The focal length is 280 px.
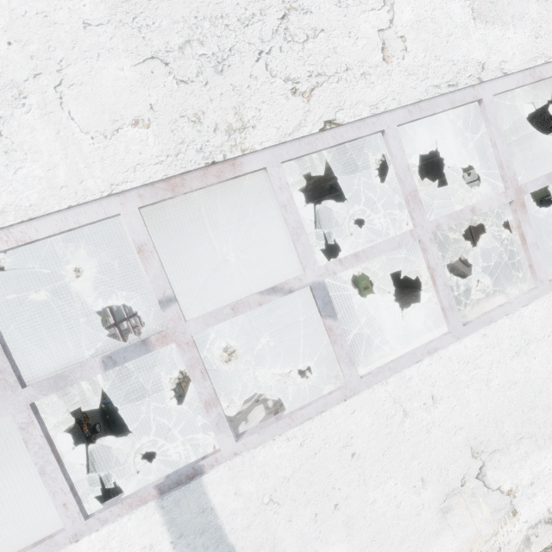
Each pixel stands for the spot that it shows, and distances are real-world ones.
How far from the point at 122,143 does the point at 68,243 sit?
8.82 meters

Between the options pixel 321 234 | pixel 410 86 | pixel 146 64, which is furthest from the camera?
pixel 321 234

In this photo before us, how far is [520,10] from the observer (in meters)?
3.09

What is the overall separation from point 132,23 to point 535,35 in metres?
4.27

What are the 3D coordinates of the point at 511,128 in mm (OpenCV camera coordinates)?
(16007, -10015, 18797)

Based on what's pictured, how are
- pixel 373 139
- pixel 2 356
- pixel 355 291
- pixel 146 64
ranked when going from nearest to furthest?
pixel 2 356
pixel 146 64
pixel 355 291
pixel 373 139

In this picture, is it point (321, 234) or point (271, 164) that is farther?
point (321, 234)

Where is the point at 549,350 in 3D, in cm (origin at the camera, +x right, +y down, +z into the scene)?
(317, 86, 320)

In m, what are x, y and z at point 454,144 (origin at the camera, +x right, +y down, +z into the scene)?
(13.31, -9.78, 20.53)

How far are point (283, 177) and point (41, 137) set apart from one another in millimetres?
1940

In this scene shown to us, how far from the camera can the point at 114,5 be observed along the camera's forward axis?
2.24 metres

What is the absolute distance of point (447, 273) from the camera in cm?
1159

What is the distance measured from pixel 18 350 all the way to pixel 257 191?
24612 millimetres

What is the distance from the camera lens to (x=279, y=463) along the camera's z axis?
99.8 inches

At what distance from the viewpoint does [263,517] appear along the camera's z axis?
2.51m

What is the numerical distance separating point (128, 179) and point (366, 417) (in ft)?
10.1

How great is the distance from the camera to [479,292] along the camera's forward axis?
34.3 ft

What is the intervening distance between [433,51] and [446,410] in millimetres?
3745

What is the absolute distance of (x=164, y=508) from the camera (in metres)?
2.33

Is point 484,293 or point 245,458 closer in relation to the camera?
point 245,458

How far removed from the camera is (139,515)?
229cm

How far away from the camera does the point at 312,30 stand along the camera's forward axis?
2.59 metres
